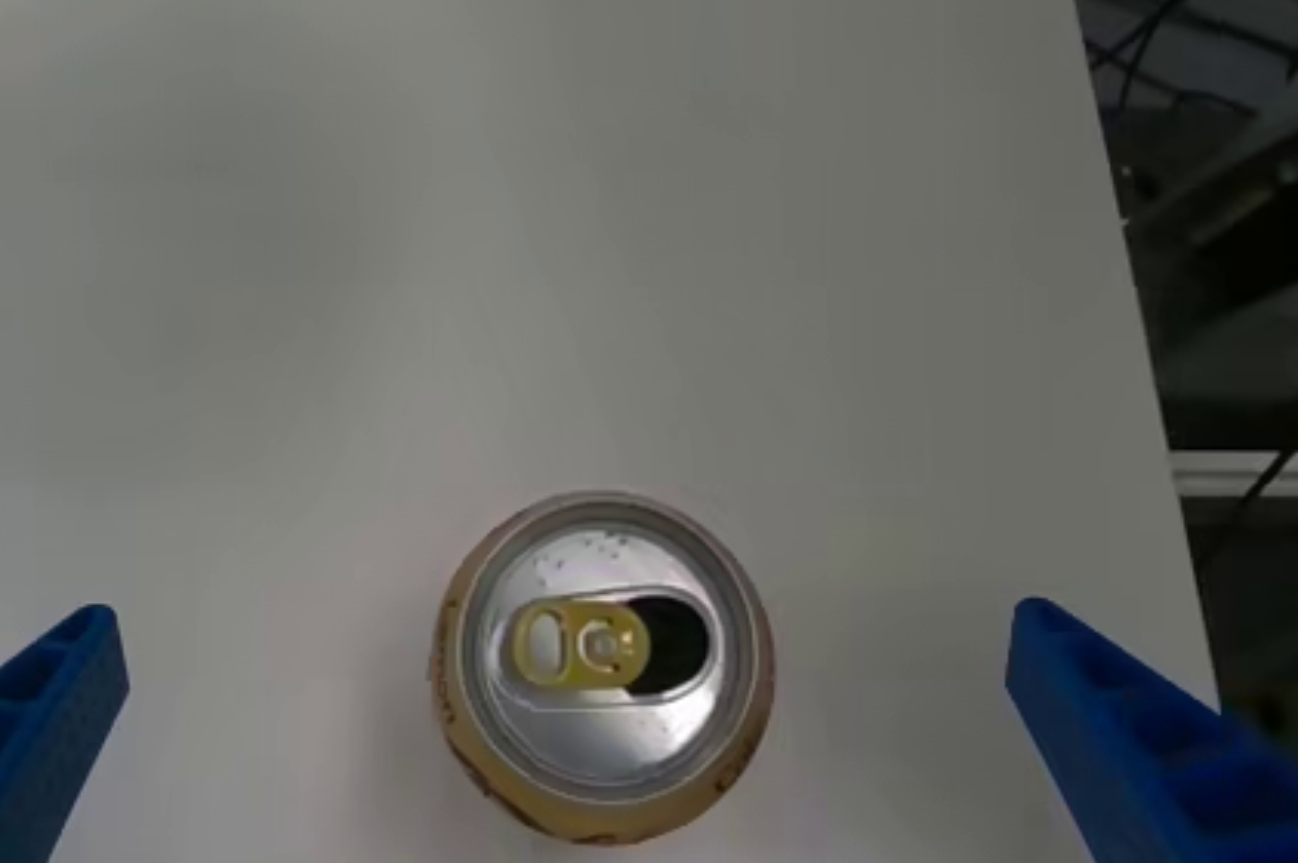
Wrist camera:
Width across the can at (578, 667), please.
Close to 6.3 cm.

